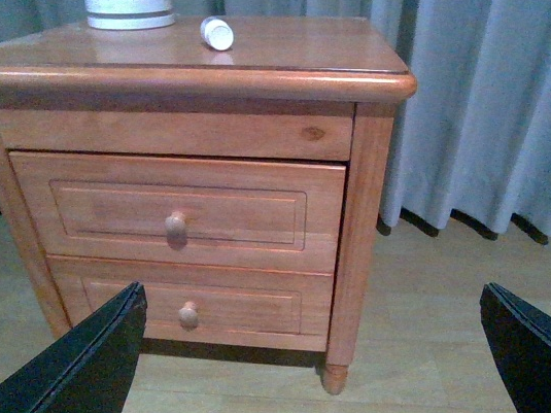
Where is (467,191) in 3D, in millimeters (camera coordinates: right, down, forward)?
(471, -38, 1002)

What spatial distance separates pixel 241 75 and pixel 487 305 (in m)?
0.33

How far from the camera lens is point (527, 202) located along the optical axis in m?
1.00

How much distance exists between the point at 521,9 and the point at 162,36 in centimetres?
68.5

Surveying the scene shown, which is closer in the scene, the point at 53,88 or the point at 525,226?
the point at 53,88

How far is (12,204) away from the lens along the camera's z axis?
506 mm

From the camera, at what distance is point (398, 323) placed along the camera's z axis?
30.85 inches

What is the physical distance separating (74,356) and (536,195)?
1.14 m

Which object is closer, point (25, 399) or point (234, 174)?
point (25, 399)

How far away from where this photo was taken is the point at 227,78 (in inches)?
15.17

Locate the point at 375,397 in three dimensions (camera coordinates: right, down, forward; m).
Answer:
(0.160, 0.306, 0.653)

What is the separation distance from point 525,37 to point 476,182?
332mm

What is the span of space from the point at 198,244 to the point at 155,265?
75 mm

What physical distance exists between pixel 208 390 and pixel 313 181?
1.377 feet

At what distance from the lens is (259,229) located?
0.49 m

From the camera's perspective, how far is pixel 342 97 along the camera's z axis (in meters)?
0.39

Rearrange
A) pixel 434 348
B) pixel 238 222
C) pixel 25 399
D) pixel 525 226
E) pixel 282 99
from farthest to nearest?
pixel 525 226 > pixel 434 348 > pixel 238 222 > pixel 282 99 > pixel 25 399

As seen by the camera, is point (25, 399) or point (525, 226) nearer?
point (25, 399)

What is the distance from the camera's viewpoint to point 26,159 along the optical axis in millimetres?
471

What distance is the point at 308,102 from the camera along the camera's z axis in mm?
401

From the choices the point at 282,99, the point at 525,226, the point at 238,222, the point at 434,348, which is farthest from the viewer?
the point at 525,226

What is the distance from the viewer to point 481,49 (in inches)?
31.13

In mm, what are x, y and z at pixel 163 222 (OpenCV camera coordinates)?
(-137, 20, 501)
